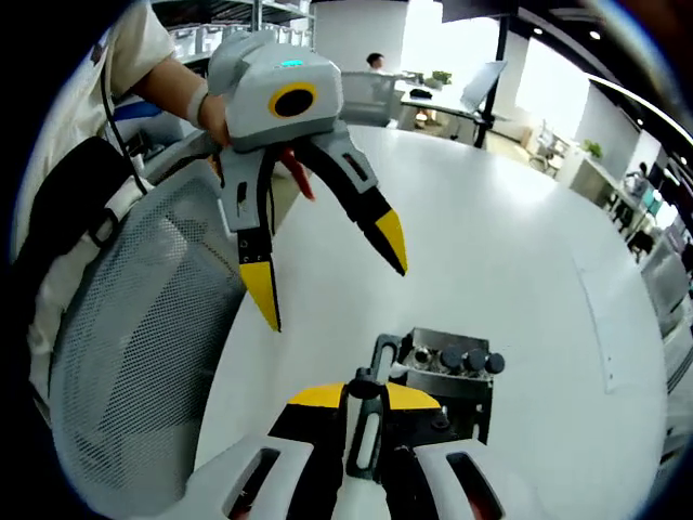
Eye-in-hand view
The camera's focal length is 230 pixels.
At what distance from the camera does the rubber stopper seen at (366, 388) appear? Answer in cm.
About 11.6 cm

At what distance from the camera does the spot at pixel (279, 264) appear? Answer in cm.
About 28.9 cm

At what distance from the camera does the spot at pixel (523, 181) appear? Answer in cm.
About 52.0 cm

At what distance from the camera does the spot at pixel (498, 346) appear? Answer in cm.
About 23.6 cm

